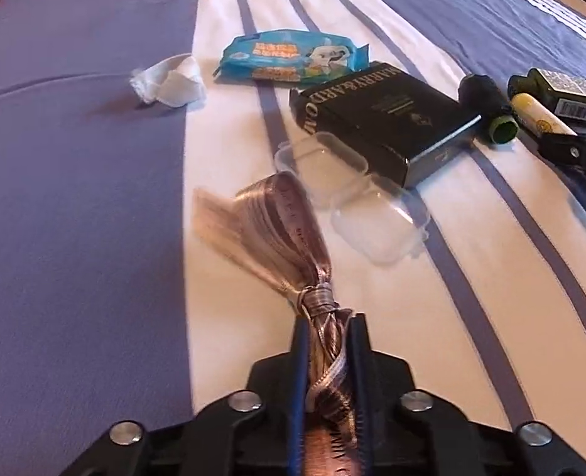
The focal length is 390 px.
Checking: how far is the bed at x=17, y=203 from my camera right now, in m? 0.155 meters.
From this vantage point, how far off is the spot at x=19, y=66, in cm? 24.9 centimeters.
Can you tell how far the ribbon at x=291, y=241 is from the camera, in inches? 5.3 inches.
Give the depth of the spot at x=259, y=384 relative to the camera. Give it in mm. 90 millimeters.
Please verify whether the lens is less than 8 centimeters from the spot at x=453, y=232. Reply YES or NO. NO.
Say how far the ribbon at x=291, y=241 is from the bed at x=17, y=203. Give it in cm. 13.8 centimeters.
